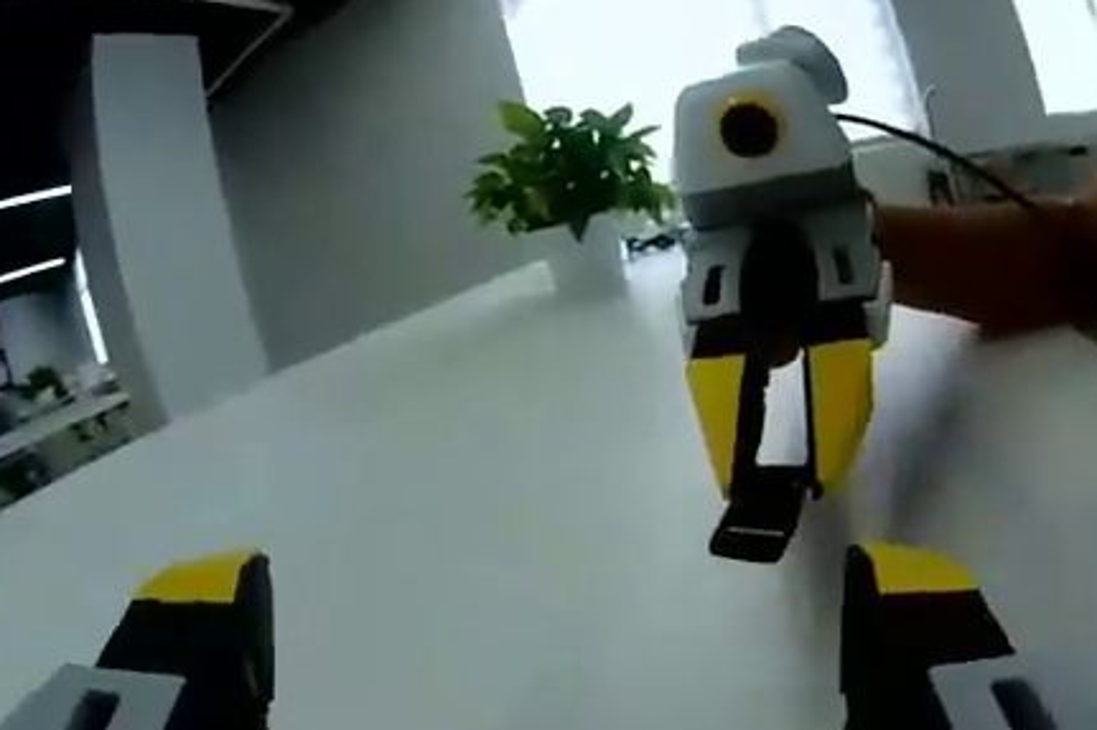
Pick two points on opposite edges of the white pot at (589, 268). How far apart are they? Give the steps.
Actual size ≈ 13.1 cm
Edges: (551, 269), (623, 250)
Size in the image = √((623 − 551)² + (269 − 250)²) = 74 px
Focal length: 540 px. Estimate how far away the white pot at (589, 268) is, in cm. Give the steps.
Depth = focal length × actual size / size in the image = 540 × 13.1 / 74 = 95.6 cm
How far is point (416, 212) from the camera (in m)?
2.76
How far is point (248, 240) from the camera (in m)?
3.34
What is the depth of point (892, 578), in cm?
7.4
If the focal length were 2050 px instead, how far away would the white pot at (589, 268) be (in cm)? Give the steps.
Depth = focal length × actual size / size in the image = 2050 × 13.1 / 74 = 362.9 cm
